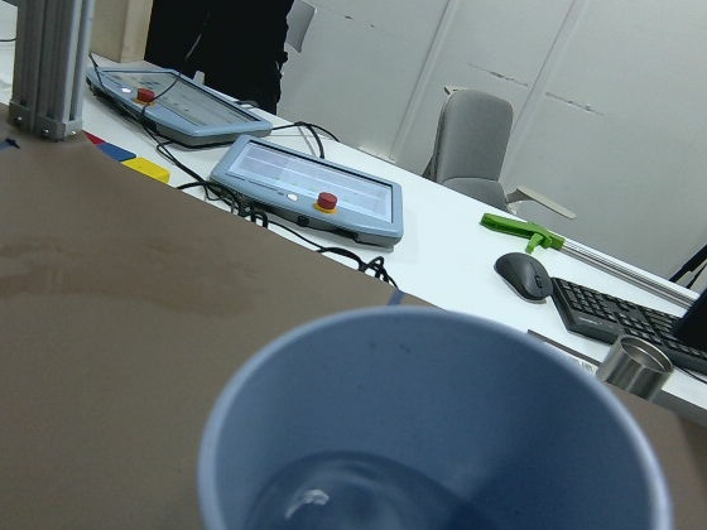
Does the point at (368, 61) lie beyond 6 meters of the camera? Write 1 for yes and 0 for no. 0
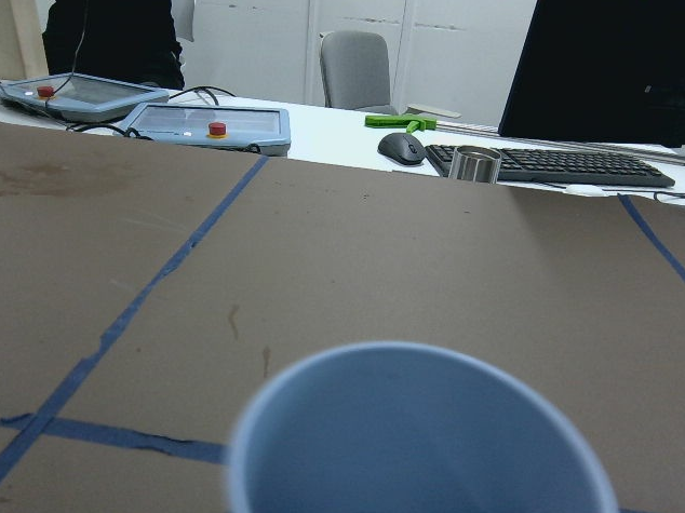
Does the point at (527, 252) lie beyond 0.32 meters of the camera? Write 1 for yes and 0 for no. 1
